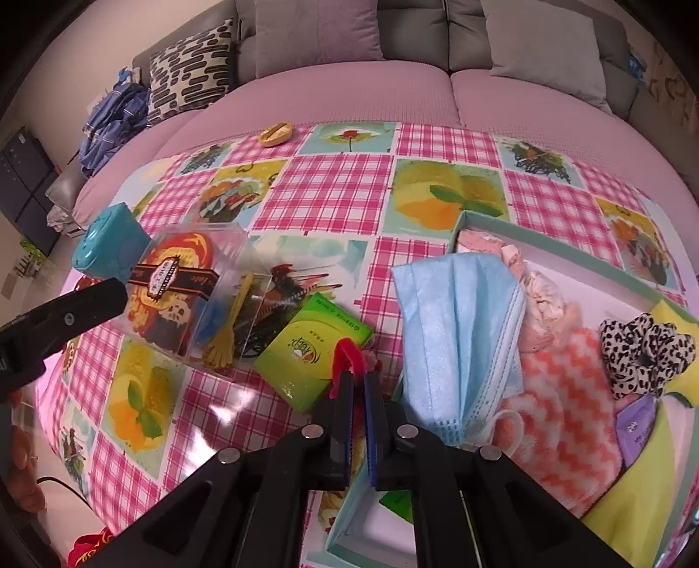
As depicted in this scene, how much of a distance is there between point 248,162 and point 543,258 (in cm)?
35.5

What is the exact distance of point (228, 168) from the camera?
30.6cm

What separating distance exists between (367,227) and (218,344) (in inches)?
5.98

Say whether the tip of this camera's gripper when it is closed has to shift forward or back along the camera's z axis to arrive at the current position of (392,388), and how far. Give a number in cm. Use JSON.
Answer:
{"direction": "forward", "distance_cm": 3.0}

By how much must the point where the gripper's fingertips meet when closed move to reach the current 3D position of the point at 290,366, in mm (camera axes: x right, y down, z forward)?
(-38, -3, 19)

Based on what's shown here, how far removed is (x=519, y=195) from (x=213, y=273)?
0.274 metres

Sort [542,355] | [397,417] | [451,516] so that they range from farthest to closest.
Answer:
[542,355] > [397,417] > [451,516]

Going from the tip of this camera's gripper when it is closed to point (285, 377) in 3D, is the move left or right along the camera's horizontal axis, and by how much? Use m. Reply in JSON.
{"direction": "left", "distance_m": 0.041}

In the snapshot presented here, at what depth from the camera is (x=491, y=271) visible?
0.114 m

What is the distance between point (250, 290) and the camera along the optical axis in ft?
0.680

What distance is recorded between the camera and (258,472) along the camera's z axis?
0.206ft

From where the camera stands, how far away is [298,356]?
0.150 metres

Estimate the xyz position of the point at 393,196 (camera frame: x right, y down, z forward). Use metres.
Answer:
(0.036, -0.103, 0.231)

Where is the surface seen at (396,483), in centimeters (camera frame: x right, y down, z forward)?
(1.2, 5.0, 6.4)

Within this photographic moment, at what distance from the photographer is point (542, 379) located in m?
0.126

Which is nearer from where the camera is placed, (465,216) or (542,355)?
(542,355)

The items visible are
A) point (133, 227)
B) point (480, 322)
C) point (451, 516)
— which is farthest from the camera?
point (133, 227)

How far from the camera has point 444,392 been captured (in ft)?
0.331

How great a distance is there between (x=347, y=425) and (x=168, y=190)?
1.431ft

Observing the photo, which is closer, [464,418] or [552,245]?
[464,418]

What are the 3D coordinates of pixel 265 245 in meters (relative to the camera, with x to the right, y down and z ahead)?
(-0.080, -0.057, 0.228)

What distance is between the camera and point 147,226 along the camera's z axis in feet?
0.952

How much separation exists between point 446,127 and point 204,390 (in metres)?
0.397

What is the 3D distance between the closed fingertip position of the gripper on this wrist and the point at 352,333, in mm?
33

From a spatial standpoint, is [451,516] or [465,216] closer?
[451,516]

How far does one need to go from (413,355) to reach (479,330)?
31 millimetres

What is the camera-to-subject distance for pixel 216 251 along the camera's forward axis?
0.151 m
